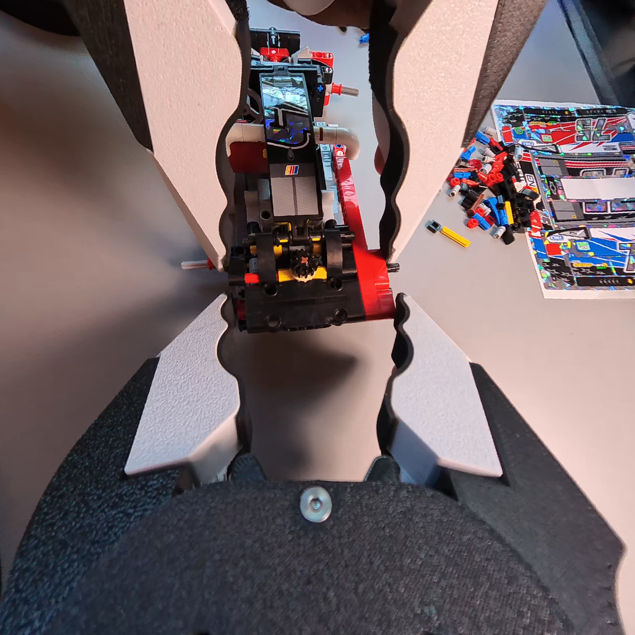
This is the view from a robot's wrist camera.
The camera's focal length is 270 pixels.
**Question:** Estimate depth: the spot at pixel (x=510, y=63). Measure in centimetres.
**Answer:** About 7 centimetres from the camera.

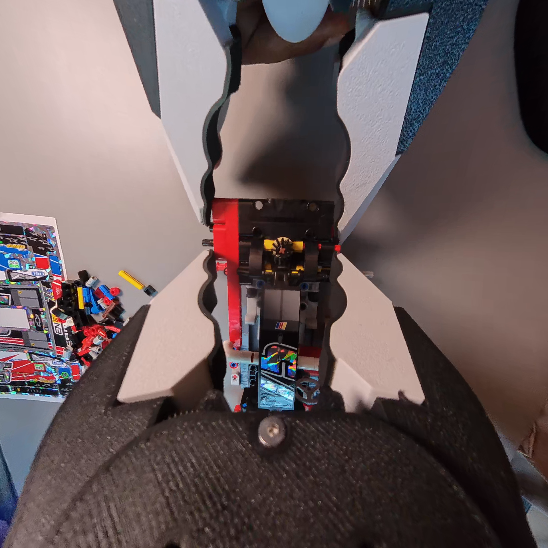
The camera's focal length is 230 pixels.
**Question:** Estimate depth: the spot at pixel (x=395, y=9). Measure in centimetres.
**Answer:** About 7 centimetres from the camera.

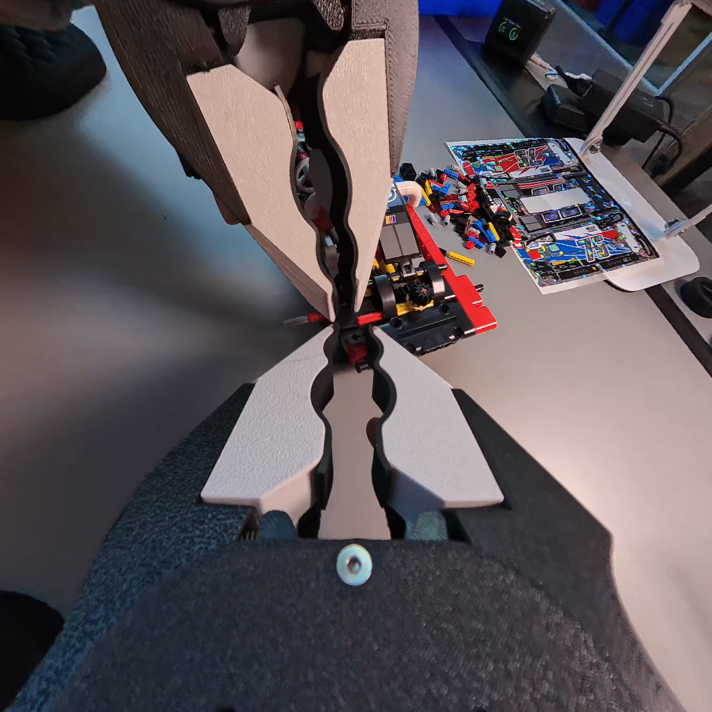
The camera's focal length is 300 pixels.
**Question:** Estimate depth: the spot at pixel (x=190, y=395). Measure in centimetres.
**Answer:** About 17 centimetres from the camera.

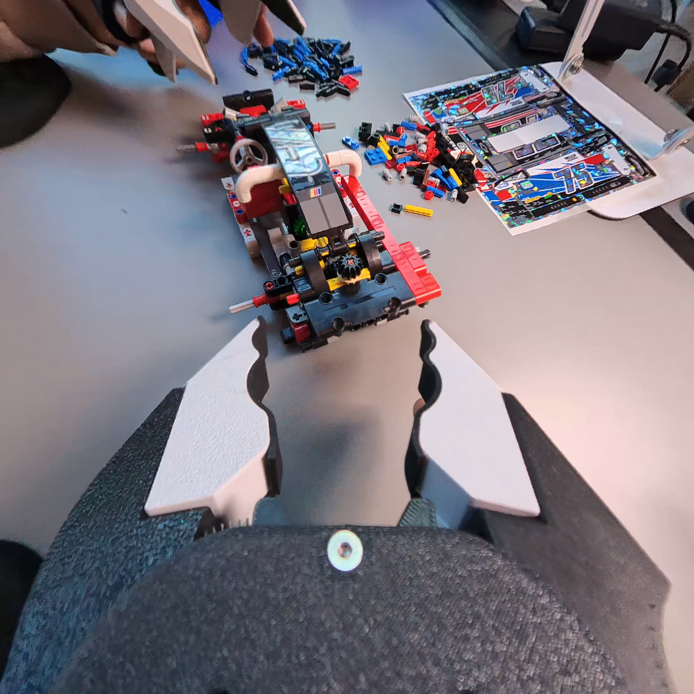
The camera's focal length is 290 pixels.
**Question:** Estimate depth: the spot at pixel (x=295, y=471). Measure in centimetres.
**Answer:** About 16 centimetres from the camera.

